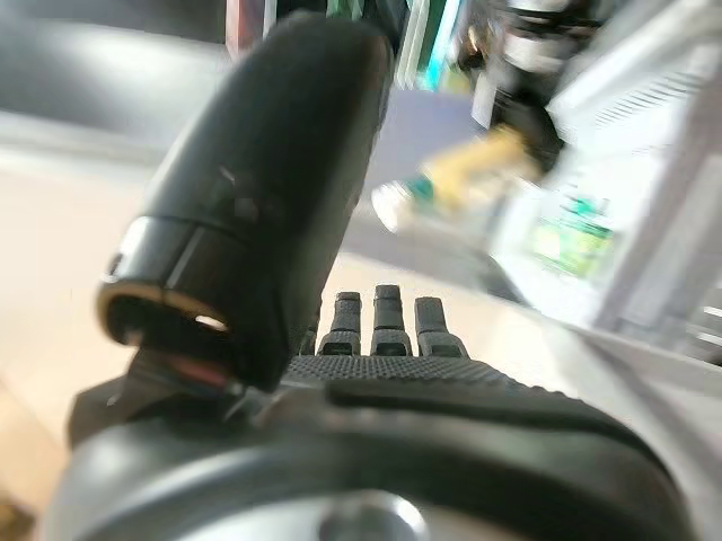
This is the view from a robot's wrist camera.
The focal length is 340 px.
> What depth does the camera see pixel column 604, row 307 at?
I'd say 37.5 cm.
